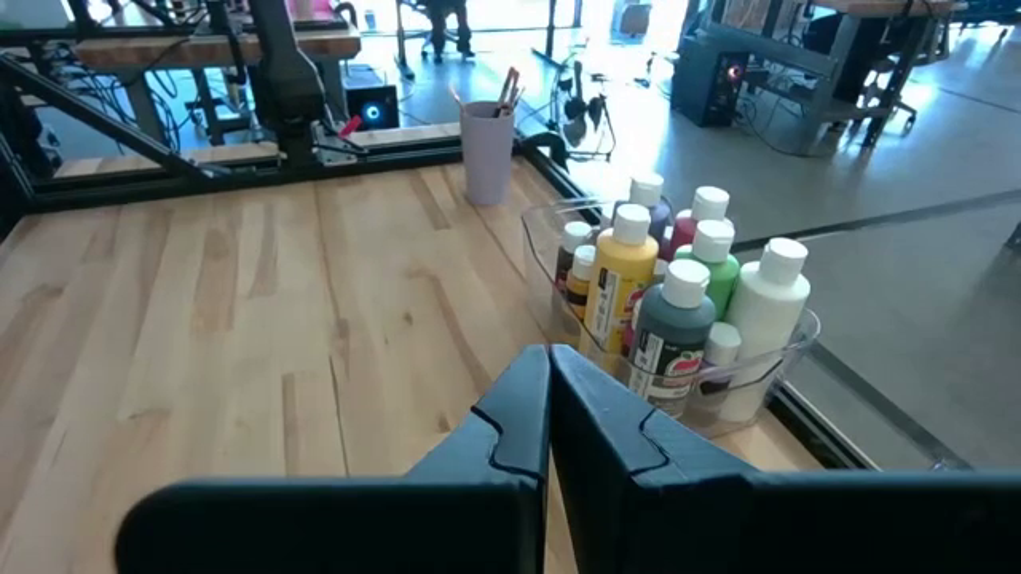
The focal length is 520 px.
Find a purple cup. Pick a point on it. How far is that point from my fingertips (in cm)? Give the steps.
Where the fingertips would meet: at (558, 370), depth ≈ 10.9 cm
Purple cup: at (487, 133), depth ≈ 68.4 cm
Ahead = object depth - fingertip depth = 68.4 - 10.9 = 57.5 cm
Right of the fingertips ≈ -3.7 cm
Down from the fingertips ≈ -21.5 cm
Total distance = √(ahead² + right² + down²) = √(57.5² + (-3.7)² + (-21.5)²) = 61.5 cm
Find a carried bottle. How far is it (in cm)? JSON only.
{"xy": [713, 236], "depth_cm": 37.2}
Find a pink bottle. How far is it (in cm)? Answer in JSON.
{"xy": [710, 201], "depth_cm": 41.9}
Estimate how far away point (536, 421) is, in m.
0.072
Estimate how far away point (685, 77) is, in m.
3.467
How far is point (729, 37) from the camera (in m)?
3.278
